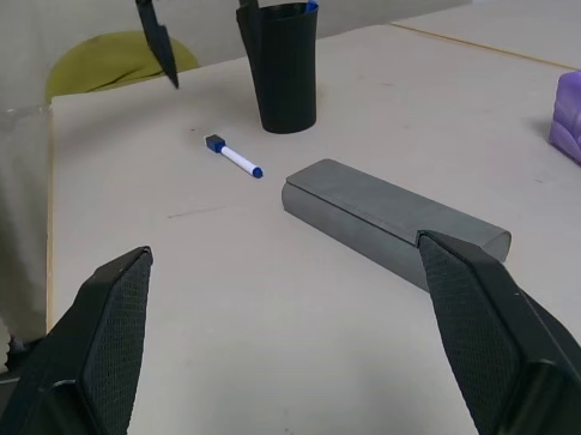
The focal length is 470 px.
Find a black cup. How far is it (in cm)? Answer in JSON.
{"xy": [283, 61], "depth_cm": 46.2}
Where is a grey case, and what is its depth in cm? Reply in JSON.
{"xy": [368, 213], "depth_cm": 31.5}
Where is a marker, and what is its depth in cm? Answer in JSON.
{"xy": [213, 142], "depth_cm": 49.5}
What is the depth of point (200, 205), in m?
0.411
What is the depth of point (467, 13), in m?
0.816
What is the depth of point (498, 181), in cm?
37.3
